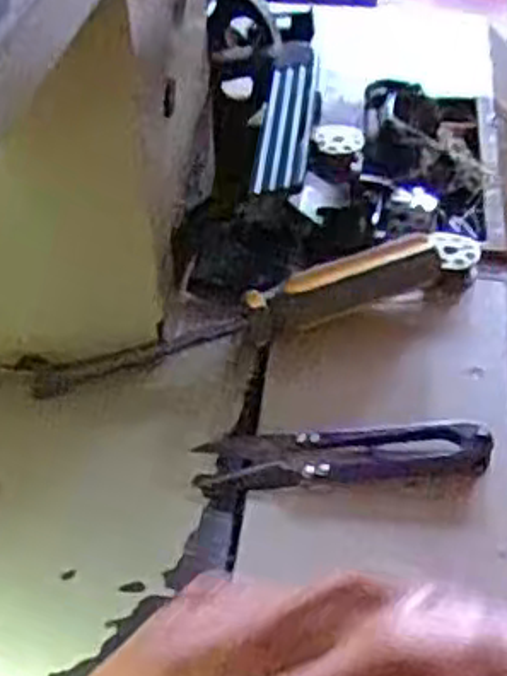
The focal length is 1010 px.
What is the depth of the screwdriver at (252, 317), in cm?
39.4
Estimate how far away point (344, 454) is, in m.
0.35
